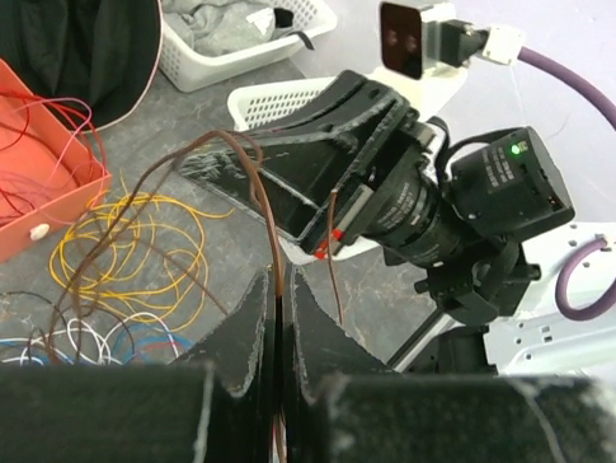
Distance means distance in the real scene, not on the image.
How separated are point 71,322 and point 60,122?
24.5cm

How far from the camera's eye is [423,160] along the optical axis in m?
0.289

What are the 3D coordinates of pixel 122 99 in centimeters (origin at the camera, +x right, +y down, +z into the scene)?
(-22.6, -16.0, 59.1)

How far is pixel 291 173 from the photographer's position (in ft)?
0.873

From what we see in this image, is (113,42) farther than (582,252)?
Yes

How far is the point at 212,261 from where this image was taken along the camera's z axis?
0.619 m

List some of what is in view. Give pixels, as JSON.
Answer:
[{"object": "thin brown cable", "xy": [254, 181]}]

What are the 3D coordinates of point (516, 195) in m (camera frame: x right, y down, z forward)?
(0.122, -0.021, 0.295)

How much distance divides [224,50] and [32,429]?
0.745 metres

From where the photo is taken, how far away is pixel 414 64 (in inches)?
11.06

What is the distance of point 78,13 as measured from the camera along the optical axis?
587mm

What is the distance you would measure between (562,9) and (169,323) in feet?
2.105

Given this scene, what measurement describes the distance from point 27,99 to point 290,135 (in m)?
0.422

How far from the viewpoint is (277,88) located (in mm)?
683

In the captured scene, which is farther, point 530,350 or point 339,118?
point 530,350

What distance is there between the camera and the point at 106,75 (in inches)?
23.41

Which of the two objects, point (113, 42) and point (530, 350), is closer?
point (530, 350)

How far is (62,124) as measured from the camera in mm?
581
